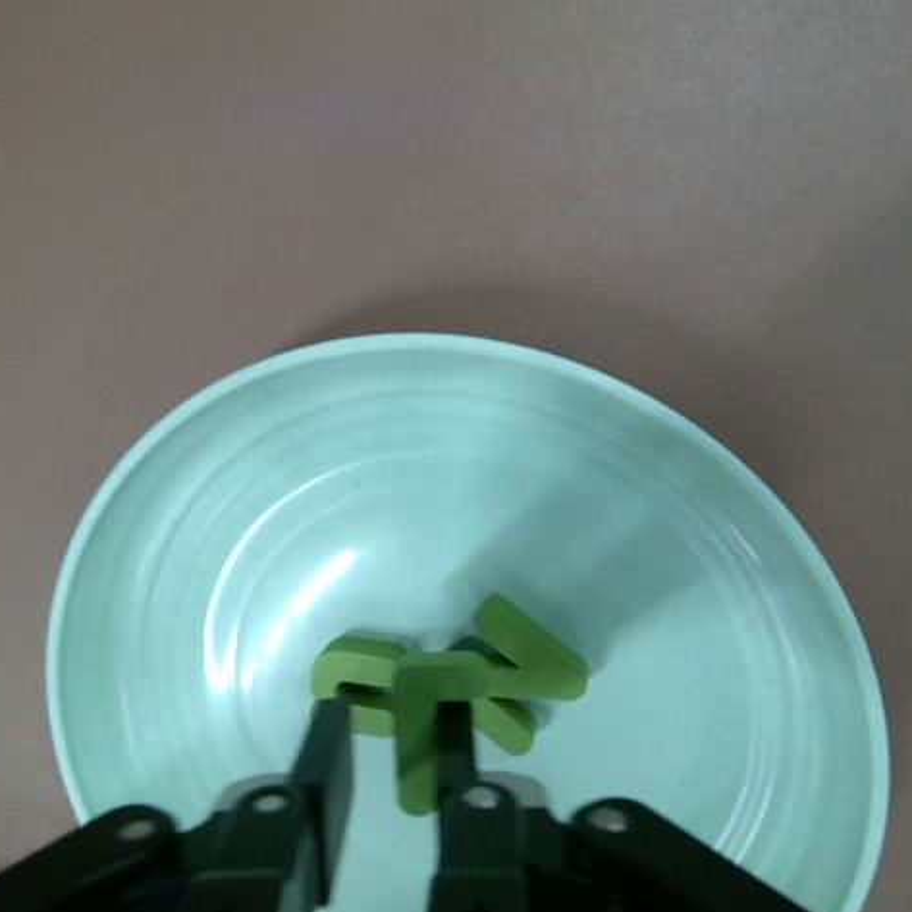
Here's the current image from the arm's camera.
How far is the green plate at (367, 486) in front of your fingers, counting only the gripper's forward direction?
1.3 in.
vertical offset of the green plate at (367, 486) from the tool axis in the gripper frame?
Up by 2.0 in.
